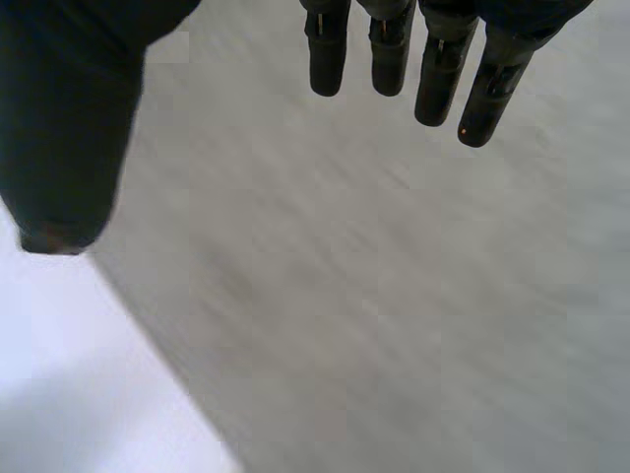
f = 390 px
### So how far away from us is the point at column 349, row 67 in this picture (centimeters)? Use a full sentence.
In camera coordinates, the point at column 349, row 67 has a depth of 56.2 cm.

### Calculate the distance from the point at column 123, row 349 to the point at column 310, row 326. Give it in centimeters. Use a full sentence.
The distance from the point at column 123, row 349 to the point at column 310, row 326 is 26.1 cm.

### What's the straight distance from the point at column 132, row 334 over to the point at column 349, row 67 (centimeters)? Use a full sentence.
Measured in 3D, the distance from the point at column 132, row 334 to the point at column 349, row 67 is 50.0 cm.

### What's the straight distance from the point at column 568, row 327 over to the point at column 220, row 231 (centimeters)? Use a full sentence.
The straight-line distance between the point at column 568, row 327 and the point at column 220, row 231 is 53.9 cm.

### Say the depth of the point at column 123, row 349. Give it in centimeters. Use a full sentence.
Along the camera's viewing axis, the point at column 123, row 349 is 52.1 cm out.

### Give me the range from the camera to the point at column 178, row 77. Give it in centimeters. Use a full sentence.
Relative to the camera, the point at column 178, row 77 sits at a depth of 56.9 cm.

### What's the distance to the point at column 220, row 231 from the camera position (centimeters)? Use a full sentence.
The scene depth at the point at column 220, row 231 is 57.9 cm.

